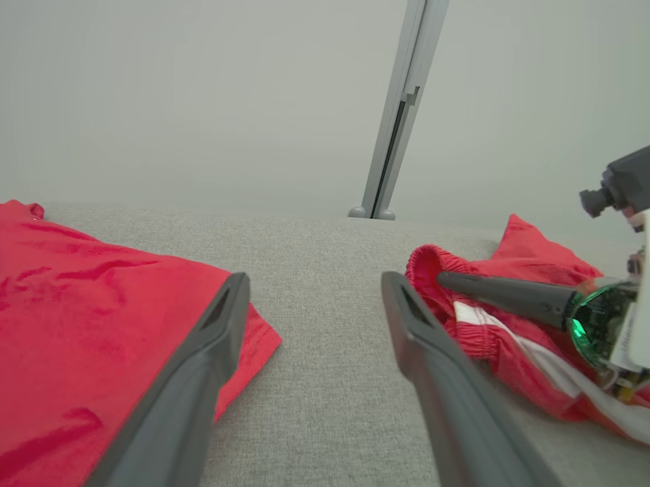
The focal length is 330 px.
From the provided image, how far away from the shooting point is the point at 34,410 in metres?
0.147

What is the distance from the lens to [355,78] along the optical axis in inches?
24.68

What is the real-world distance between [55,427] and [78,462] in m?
0.019

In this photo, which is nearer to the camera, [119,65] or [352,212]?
[119,65]

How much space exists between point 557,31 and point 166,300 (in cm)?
79.8

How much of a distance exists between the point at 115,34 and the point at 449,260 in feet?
2.077

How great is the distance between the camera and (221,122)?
63.5 cm

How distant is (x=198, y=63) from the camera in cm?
57.9

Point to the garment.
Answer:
(527, 258)

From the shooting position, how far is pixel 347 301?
10.40 inches

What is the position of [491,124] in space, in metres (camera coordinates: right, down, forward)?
(0.345, -0.248, 0.696)

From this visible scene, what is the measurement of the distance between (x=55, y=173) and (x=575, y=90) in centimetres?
105.2

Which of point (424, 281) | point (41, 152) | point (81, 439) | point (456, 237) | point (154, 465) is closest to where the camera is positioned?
point (154, 465)

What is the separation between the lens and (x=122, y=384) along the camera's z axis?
160 millimetres

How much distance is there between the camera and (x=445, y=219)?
31.64 inches

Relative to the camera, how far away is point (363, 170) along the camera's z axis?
72.2 cm

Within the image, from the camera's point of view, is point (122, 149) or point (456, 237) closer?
point (456, 237)

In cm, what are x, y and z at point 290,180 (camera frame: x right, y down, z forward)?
(-7.2, -13.5, 71.4)
